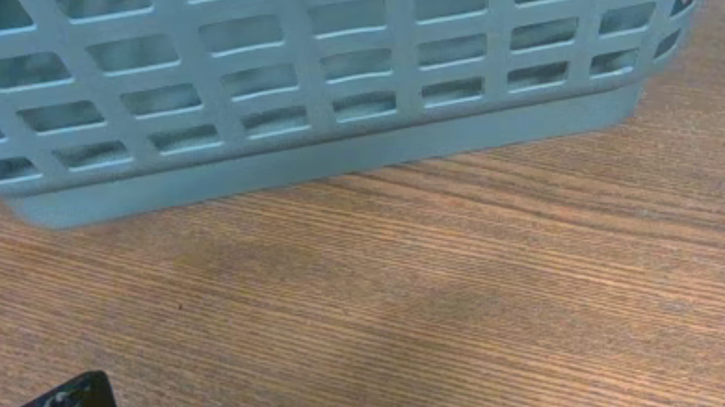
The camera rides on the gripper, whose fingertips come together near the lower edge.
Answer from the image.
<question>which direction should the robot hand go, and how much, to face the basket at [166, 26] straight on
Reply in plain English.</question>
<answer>8.9 cm left and 3.6 cm up.</answer>
